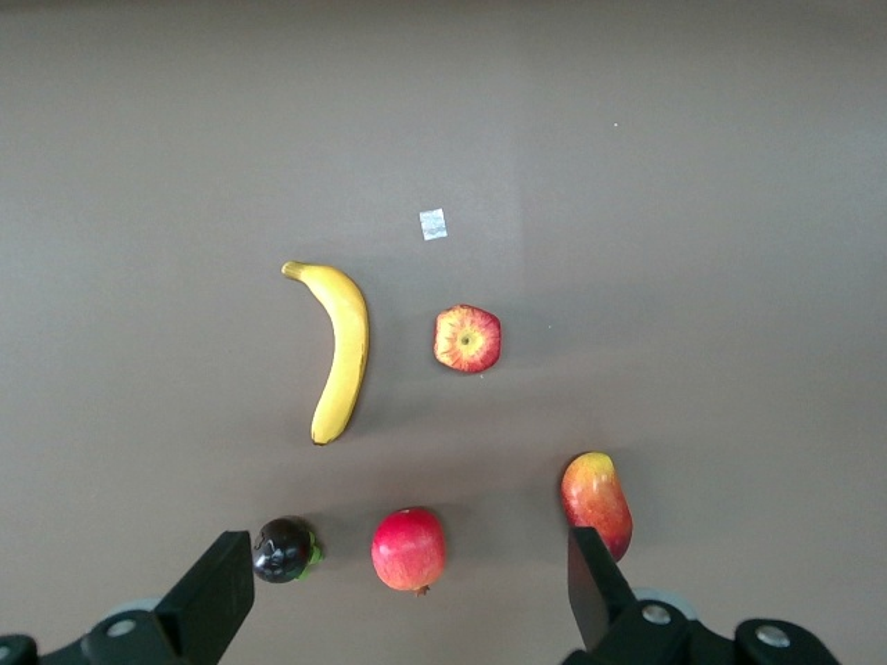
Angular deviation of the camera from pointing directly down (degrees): 4
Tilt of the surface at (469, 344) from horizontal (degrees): 3
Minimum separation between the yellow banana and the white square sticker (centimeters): 8.6
